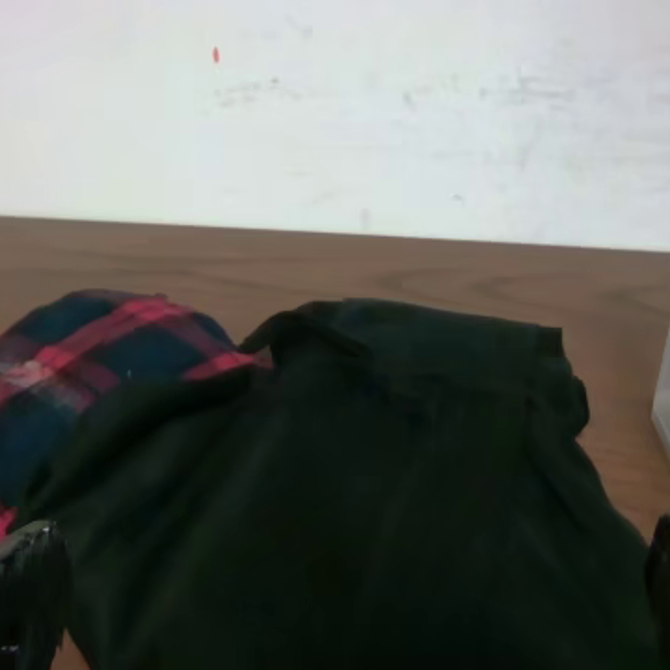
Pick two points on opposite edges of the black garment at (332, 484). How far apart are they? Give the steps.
Actual size ≈ 25.6 cm
Endpoints: (34, 484), (602, 484)
Size in the image = 602 - 34 = 568 px
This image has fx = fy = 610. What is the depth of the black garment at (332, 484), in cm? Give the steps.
Depth = focal length × actual size / size in the image = 610 × 25.6 / 568 = 27.5 cm
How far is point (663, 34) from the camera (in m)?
0.486
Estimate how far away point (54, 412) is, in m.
0.292
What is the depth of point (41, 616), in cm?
9.2
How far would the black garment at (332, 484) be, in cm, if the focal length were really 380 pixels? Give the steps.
Depth = focal length × actual size / size in the image = 380 × 25.6 / 568 = 17.1 cm
